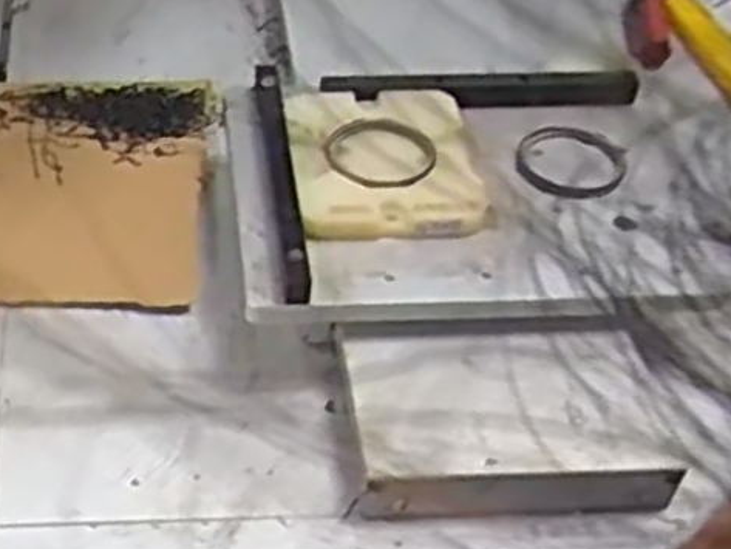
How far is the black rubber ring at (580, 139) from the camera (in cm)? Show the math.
Opposite edges: (514, 158), (628, 168)
Physical span ≈ 5.0 cm
Span in the image = √((628 − 514)² + (168 − 158)²) = 114 px
Focal length ≈ 1200 px
Distance = focal length × physical span ÷ span in the image = 1200 × 5.0 ÷ 114 = 52.6 cm
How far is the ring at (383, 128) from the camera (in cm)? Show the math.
Opposite edges: (322, 153), (437, 153)
Physical span ≈ 4.8 cm
Span in the image = 437 − 322 = 115 px
Distance = focal length × physical span ÷ span in the image = 1200 × 4.8 ÷ 115 = 50.1 cm
